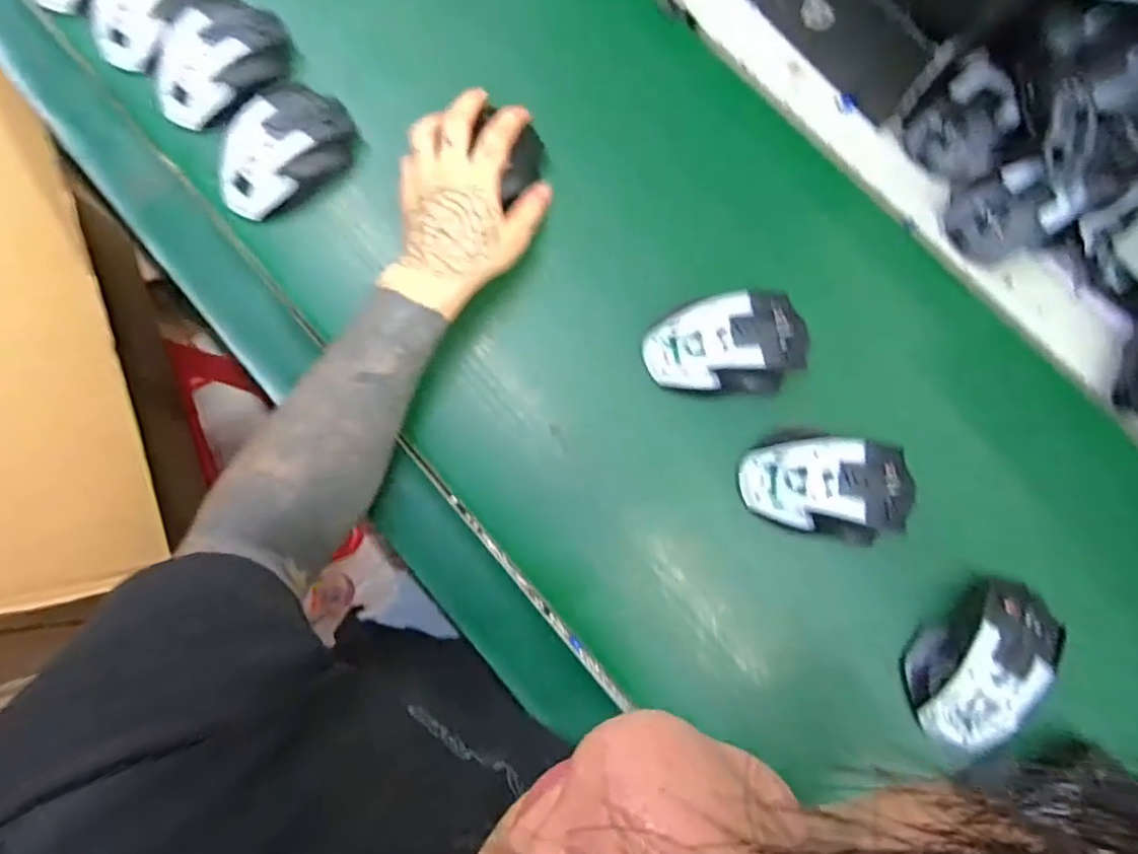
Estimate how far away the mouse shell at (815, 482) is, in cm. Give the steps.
Endpoints: (737, 465), (914, 503)
True span ≈ 12.5 cm
Apparent span = √((914 − 737)² + (503 − 465)²) = 181 px
Focal length ≈ 640 px
Depth = focal length × true span ÷ apparent span = 640 × 12.5 ÷ 181 = 44.2 cm
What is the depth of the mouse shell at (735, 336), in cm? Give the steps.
Endpoints: (641, 341), (809, 341)
True span ≈ 12.1 cm
Apparent span = 809 − 641 = 168 px
Depth = focal length × true span ÷ apparent span = 640 × 12.1 ÷ 168 = 46.1 cm
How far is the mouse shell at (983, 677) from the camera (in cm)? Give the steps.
Endpoints: (918, 724), (1048, 607)
True span ≈ 11.5 cm
Apparent span = √((1048 − 918)² + (724 − 607)²) = 175 px
Depth = focal length × true span ÷ apparent span = 640 × 11.5 ÷ 175 = 42.1 cm
